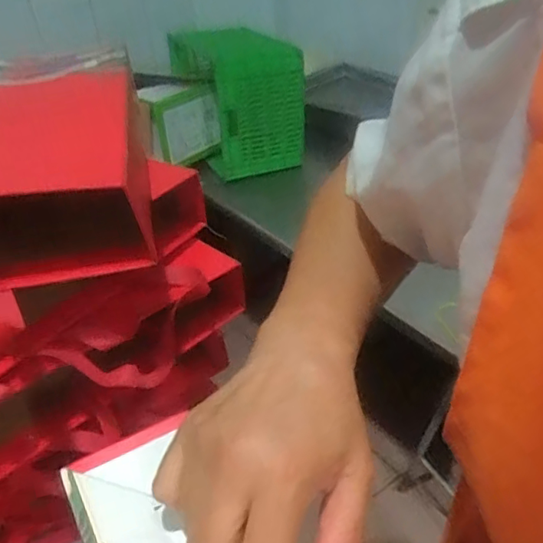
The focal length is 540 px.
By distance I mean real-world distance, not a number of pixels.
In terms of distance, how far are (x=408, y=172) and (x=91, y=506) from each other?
245 millimetres

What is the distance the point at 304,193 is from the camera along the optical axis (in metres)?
1.500

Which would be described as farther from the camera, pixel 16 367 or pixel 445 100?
pixel 16 367

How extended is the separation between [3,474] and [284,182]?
1082 millimetres

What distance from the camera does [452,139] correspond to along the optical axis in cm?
26.0

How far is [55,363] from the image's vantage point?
0.490 m

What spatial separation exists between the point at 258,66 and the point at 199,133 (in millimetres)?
228

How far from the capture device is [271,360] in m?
0.288

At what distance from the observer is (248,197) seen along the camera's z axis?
139.7 centimetres

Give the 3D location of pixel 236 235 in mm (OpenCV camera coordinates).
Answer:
(-75, -77, 1168)

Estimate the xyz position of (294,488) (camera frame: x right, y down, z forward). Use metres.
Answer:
(0.010, 0.095, 0.237)

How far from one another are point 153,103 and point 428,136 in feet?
3.428

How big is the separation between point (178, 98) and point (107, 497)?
1.117 m

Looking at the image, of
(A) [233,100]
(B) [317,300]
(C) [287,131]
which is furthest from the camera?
(C) [287,131]

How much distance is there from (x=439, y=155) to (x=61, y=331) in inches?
15.47

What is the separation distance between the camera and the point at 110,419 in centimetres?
55.8

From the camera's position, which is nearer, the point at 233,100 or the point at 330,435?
the point at 330,435

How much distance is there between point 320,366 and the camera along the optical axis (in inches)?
11.24

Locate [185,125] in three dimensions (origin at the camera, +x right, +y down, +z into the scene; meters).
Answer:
(-0.210, -0.359, 1.330)

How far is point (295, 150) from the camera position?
1.427 m

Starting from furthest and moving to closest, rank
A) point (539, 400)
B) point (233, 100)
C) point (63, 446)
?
point (233, 100), point (63, 446), point (539, 400)

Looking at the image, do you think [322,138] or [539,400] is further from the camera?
[322,138]

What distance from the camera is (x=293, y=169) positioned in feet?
4.748
